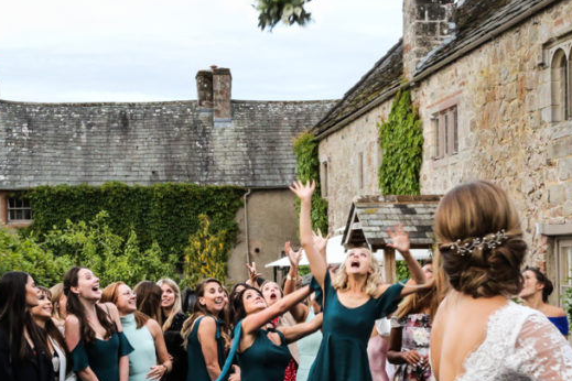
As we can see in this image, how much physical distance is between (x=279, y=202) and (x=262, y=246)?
5.92 ft

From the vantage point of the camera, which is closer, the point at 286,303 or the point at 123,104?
the point at 286,303

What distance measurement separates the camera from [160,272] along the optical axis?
32811mm

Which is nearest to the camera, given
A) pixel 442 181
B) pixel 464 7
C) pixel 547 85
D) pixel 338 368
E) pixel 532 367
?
pixel 532 367

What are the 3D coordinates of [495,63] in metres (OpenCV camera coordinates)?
(3.30, -2.00, 15.69)

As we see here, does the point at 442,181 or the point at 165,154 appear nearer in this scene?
the point at 442,181

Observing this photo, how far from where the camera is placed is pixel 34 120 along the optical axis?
126ft

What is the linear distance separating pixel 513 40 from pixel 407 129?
5.55 m

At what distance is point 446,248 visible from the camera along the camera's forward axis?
117 inches

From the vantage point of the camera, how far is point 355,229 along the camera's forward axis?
17210 mm

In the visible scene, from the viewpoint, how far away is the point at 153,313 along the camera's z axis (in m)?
8.13

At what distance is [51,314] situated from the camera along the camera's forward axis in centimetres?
728

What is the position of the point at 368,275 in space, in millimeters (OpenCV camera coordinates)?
(575, 594, 6834)

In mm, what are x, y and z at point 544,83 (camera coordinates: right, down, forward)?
(3581, -1481, 13730)

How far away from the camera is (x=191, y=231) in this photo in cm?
3520

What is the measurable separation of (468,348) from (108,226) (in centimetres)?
3255

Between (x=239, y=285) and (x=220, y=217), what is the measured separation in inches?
1108

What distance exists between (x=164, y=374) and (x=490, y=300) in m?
5.31

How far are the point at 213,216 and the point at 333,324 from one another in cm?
2913

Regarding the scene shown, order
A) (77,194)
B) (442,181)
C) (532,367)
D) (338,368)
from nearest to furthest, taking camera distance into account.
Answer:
(532,367)
(338,368)
(442,181)
(77,194)

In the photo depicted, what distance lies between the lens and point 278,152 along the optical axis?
3798 centimetres

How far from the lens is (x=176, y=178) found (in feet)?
120

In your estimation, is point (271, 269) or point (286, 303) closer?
point (286, 303)
